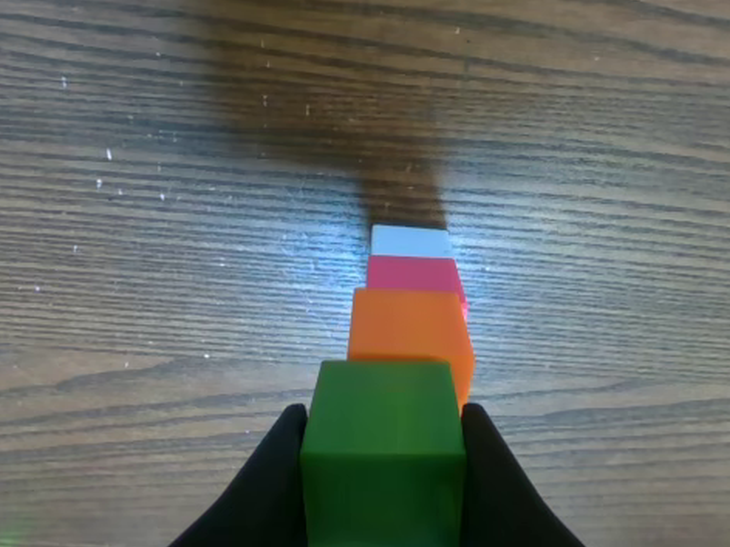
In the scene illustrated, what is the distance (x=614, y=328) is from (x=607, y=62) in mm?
95

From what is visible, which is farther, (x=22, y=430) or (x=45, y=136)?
(x=22, y=430)

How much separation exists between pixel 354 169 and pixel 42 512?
224mm

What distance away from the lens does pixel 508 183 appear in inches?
6.41

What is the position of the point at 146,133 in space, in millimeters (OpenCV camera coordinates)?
(-68, -43, 159)

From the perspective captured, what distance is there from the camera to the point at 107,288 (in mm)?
184

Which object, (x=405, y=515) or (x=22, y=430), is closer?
(x=405, y=515)

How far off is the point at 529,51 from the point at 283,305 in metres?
0.115

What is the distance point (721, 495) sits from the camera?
8.91 inches

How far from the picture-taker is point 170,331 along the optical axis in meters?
0.192

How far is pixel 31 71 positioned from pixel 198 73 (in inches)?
1.93

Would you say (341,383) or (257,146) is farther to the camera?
(257,146)

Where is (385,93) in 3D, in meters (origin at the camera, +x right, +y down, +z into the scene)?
(0.006, -0.054, 0.151)

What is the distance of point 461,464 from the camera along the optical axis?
8.0cm

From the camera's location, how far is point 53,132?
159 mm

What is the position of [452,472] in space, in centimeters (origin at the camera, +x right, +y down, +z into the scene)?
(1.4, 3.2, 8.1)

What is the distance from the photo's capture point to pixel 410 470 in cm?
8.0

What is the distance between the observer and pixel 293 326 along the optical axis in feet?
0.622

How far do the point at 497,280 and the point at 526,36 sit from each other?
0.079m

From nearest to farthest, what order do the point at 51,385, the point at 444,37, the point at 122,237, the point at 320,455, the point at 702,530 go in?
the point at 320,455
the point at 444,37
the point at 122,237
the point at 51,385
the point at 702,530

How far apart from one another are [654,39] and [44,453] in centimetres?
27.8

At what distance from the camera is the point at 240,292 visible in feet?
0.601

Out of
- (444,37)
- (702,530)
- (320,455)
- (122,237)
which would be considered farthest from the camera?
(702,530)
